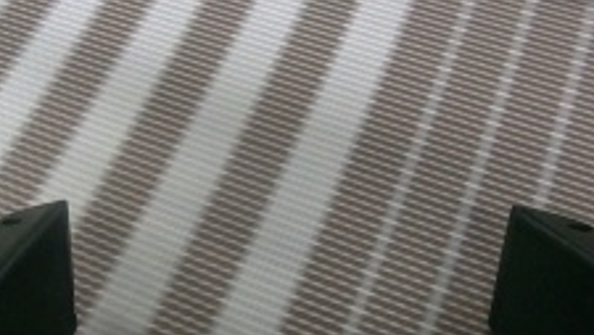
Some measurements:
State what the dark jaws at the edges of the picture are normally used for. Gripping and holding objects
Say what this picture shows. A close-up of a striped, woven-looking surface in brown and pale grey, with dark gripper jaws at the lower left and right.
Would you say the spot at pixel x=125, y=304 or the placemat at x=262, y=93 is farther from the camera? the placemat at x=262, y=93
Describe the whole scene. A ribbed, woven-looking surface with brown and pale grey stripes fills the view, running diagonally with wide pale stripes on the left and thin ones on the right. Two dark gripper jaws poke in at the lower left and lower right corners. Nothing is held between the jaws, and no separate objects rest on the surface.
